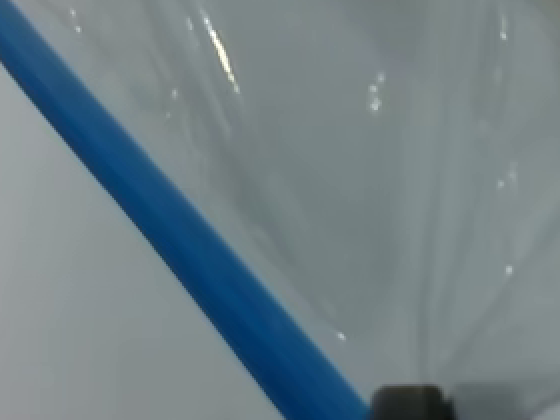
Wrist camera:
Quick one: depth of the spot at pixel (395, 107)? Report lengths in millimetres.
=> 281 millimetres
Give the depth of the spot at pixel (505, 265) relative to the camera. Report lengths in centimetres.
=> 25.4 centimetres
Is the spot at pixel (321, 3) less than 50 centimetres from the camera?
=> Yes
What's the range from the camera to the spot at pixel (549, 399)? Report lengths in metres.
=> 0.248 metres
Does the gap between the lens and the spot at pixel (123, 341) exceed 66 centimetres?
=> No
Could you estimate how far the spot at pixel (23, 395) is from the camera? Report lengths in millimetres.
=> 412 millimetres
